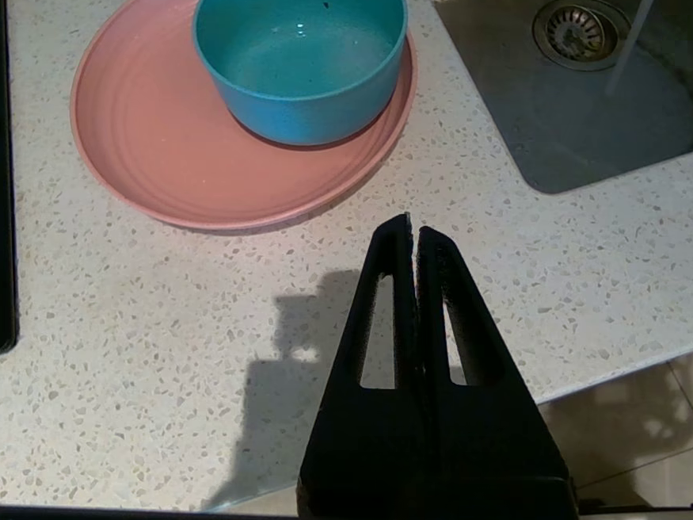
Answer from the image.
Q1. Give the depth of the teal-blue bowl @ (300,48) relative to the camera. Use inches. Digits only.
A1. 12.9

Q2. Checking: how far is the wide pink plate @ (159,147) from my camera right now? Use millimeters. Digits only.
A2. 314

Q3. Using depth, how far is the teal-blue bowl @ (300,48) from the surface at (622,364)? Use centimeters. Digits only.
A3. 26.0

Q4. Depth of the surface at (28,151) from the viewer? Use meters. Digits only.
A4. 0.323

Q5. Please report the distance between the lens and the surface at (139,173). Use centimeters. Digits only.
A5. 30.5

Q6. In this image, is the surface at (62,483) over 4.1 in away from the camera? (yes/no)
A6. Yes

